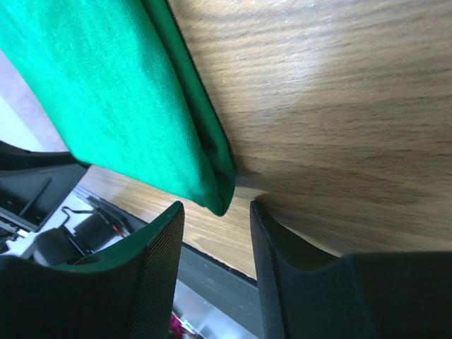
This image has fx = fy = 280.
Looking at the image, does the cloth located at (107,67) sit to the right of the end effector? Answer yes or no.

no

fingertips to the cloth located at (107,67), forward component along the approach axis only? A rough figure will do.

4 cm from the fingertips.

